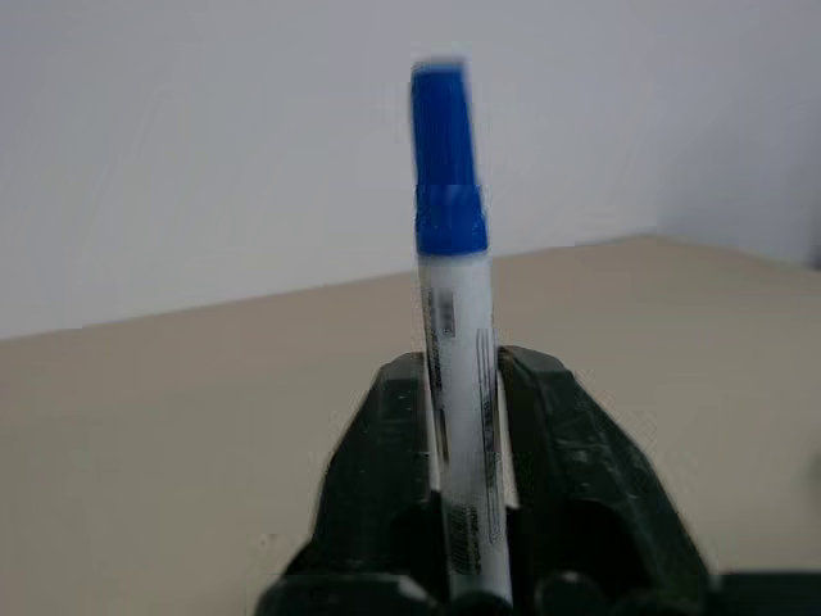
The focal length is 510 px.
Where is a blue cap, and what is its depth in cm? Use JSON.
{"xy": [452, 227], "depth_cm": 8.4}
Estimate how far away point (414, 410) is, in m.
0.078
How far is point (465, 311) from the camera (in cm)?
8.8
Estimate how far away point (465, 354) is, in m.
0.090
